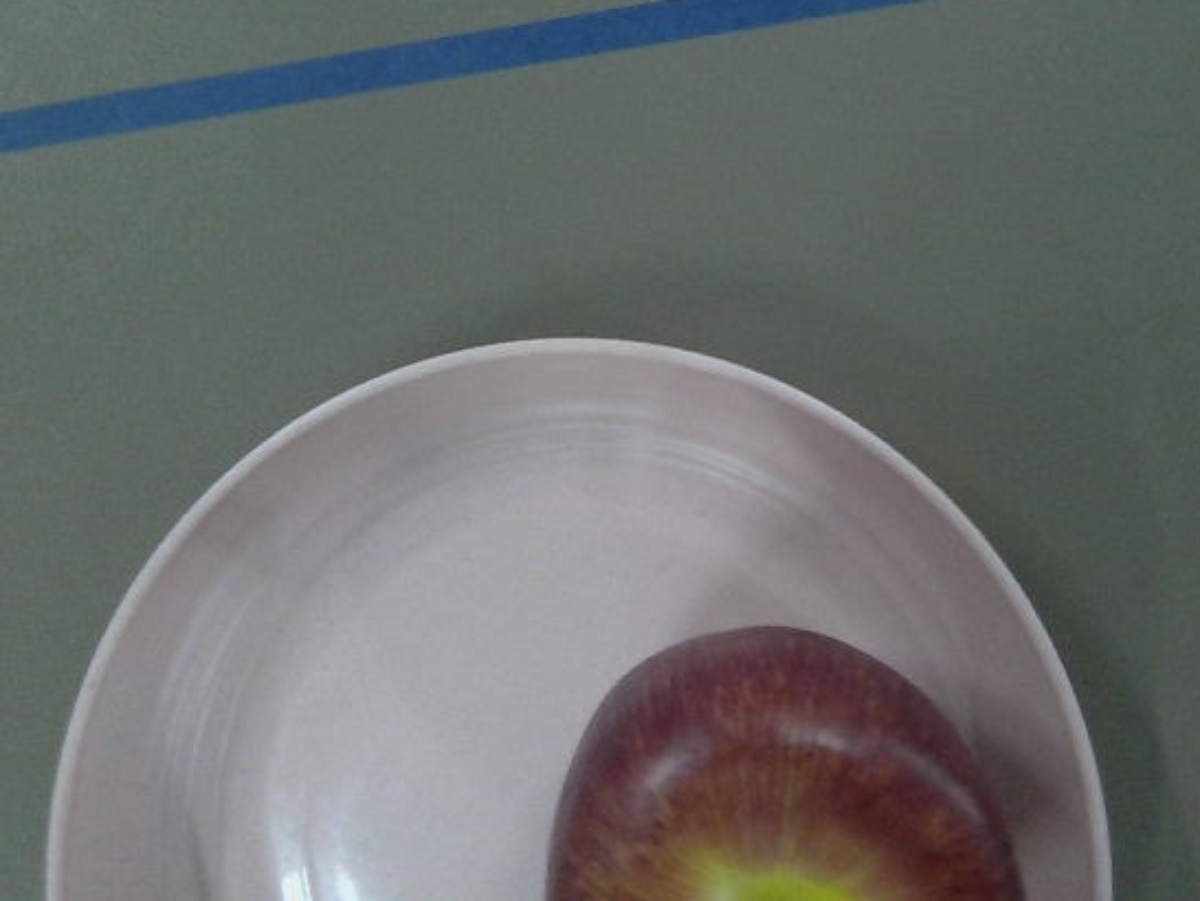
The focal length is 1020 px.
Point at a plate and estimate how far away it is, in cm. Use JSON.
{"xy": [354, 669], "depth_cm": 22.1}
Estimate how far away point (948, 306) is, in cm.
22.5
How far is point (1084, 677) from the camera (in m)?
0.215
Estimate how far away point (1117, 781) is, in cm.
21.3
